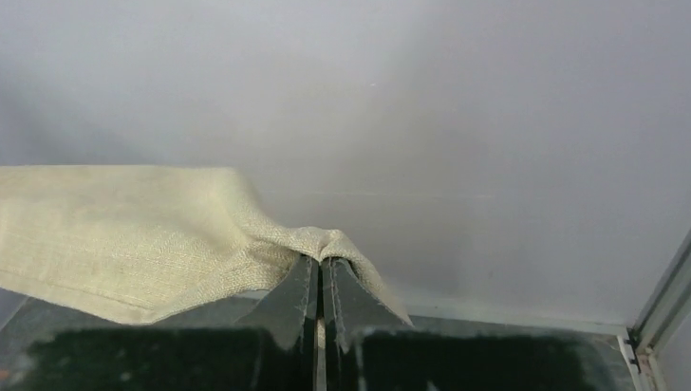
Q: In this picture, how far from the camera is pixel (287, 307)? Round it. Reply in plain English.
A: The distance between the lens and pixel (287, 307) is 9 cm.
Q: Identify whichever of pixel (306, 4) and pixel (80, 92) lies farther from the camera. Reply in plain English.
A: Comparing pixel (306, 4) with pixel (80, 92), the object at greater depth is pixel (80, 92).
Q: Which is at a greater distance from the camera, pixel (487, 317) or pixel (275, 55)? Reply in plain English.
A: Out of pixel (487, 317) and pixel (275, 55), the one further from the camera is pixel (487, 317).
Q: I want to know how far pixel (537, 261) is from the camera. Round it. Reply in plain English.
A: Pixel (537, 261) appears at a camera distance of 57 cm.
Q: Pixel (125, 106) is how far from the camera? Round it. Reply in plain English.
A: From the lens, pixel (125, 106) is about 55 cm away.
